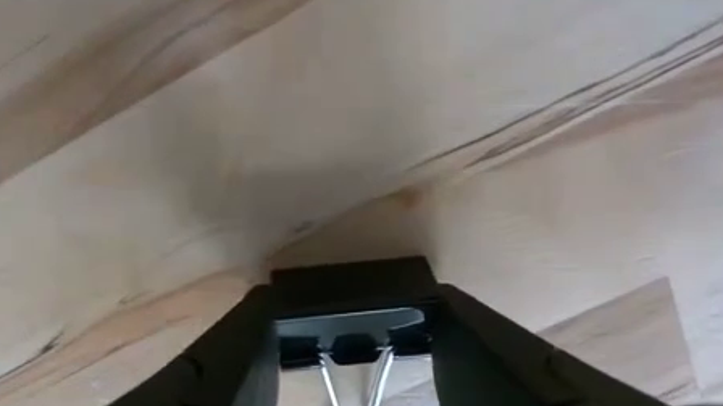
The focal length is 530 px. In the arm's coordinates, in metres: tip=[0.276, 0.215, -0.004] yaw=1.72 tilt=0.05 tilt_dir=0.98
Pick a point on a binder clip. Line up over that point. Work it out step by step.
Binder clip: at (352, 350)
Where the gripper would land: (357, 307)
Gap right in the image ≈ -0.001 m
Gap up in the image ≈ -0.006 m
Image right, in the arm's axes = (cos(yaw), sin(yaw)) = (cos(1.72), sin(1.72)) = (-0.149, 0.989)
Image up, in the arm's axes = (-sin(yaw), cos(yaw)) = (-0.989, -0.149)
Move = gap right × image right + gap up × image up = -0.001 × (-0.149, 0.989) + (-0.006) × (-0.989, -0.149) = (0.006, 0.000) m
New position = tip + move = (0.276, 0.215) + (0.006, 0.000) = (0.282, 0.215) m
Distance to move = √(0.006² + 0.000²) = 0.006 m
Lined up already (within 0.02 m)? 0.006 < 0.02, so yes
